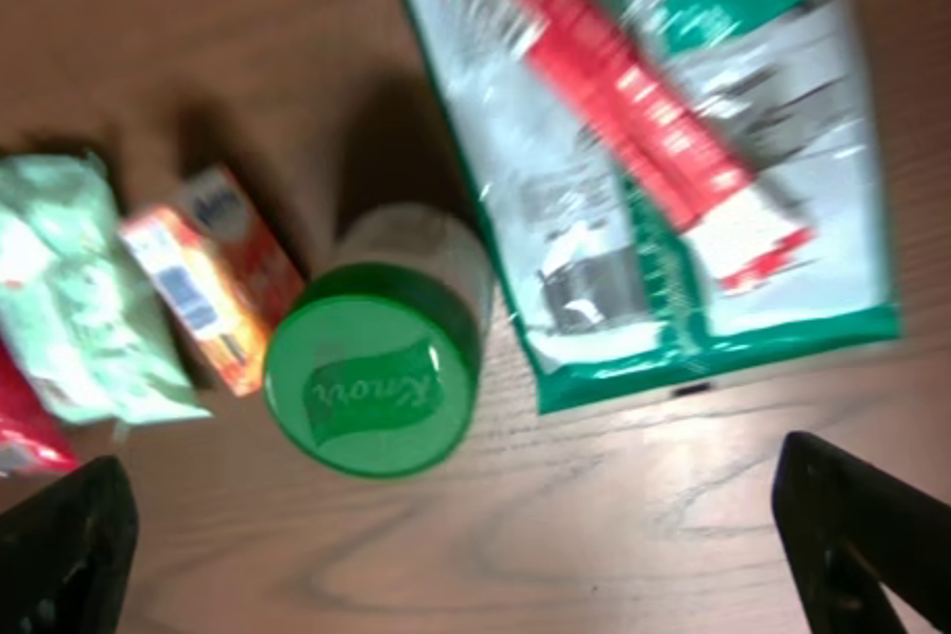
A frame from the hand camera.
Picture a shutter sliding down over the image from the top. Which gets covered first: the green package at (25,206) or the green-lidded jar?
the green package
Listing them left to right as the camera sees them, which should I name first, the green-lidded jar or the green package?
the green package
To correct an aim that landed on the green-lidded jar when the green package was the target, which way in the image should it move, left or right?
left
Suppose the gripper picks items starting from the bottom of the frame and working up. Which of the green-lidded jar or the green package does it pick second?
the green package
